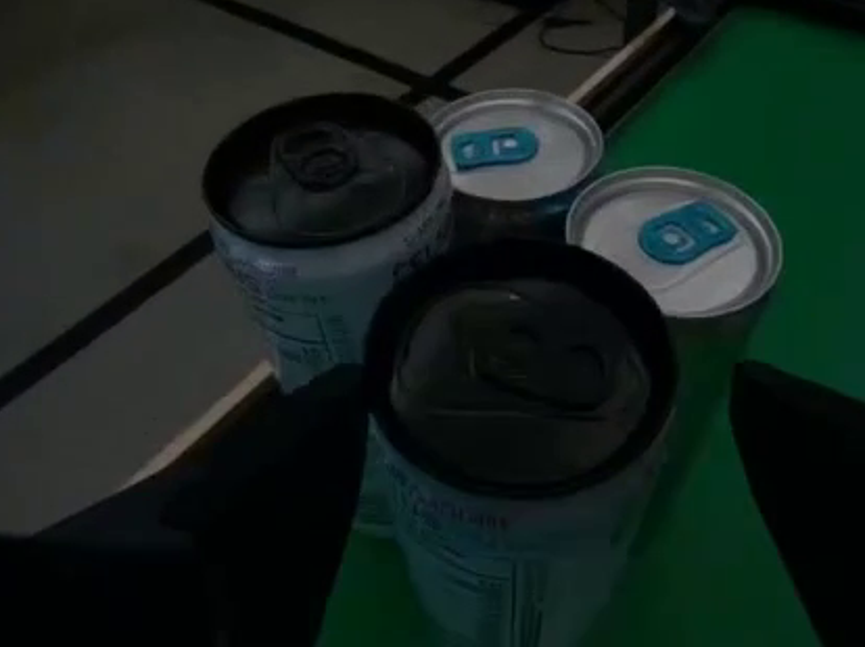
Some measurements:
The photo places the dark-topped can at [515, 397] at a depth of 11.6 cm.
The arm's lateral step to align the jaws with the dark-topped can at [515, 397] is 0.4 cm left.
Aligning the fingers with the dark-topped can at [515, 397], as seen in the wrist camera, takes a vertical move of 0.4 cm down.
